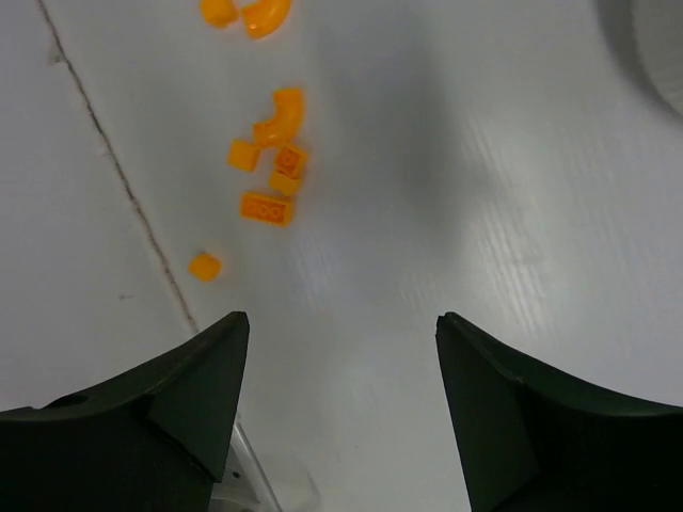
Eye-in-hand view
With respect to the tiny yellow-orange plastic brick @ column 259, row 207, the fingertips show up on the right side of the frame.
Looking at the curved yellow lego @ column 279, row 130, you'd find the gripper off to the right in this shot.
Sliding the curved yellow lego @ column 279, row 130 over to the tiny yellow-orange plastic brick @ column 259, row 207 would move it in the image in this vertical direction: down.
